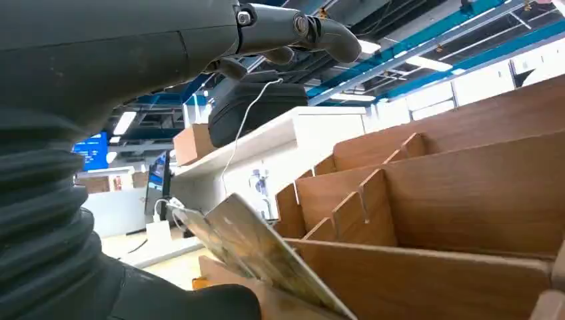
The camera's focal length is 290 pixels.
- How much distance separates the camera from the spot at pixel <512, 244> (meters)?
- about 0.130 meters
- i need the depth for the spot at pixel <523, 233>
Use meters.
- about 0.125 meters
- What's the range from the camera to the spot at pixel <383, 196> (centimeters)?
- about 17.7 centimeters
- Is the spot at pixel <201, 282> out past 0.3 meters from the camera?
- no
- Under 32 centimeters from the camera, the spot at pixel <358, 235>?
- yes
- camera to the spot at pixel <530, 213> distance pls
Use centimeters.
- about 12.2 centimeters
